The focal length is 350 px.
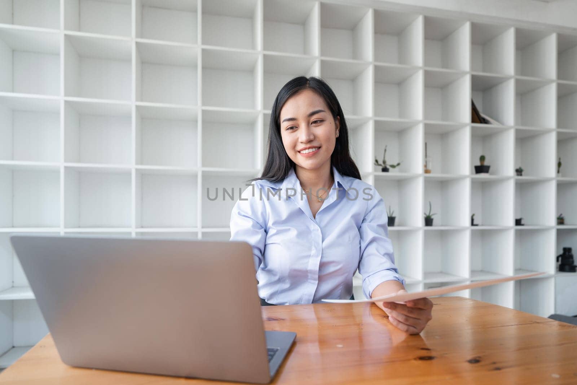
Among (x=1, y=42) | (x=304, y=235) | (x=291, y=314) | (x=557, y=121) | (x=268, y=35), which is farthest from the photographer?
(x=557, y=121)

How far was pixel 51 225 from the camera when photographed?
2.36 meters

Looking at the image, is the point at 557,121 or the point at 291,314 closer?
the point at 291,314

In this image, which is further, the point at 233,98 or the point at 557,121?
the point at 557,121

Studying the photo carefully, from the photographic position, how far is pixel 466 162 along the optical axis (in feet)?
8.95

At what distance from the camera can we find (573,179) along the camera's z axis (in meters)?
2.97

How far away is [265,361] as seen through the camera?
53 cm

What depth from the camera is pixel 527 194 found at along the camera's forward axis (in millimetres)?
3137

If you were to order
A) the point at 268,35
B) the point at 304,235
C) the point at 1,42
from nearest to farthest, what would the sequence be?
the point at 304,235, the point at 1,42, the point at 268,35

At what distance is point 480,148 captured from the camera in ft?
10.2

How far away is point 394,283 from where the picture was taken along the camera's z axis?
1116mm

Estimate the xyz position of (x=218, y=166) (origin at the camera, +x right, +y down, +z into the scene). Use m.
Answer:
(-0.54, -0.20, 2.70)

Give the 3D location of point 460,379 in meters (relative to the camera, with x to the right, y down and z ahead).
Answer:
(0.28, 0.30, 0.57)

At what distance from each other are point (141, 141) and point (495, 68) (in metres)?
2.93

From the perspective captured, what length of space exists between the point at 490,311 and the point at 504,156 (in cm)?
231

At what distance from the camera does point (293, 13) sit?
2.62m

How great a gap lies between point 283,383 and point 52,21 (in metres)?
2.88

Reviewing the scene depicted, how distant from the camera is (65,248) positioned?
0.48 meters

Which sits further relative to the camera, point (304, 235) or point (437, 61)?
point (437, 61)

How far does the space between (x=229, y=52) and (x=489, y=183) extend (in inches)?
93.9

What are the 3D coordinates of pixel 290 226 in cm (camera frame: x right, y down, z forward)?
(1, 13, 132)

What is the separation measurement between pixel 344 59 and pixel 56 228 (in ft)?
7.26

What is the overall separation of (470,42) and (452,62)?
0.21m
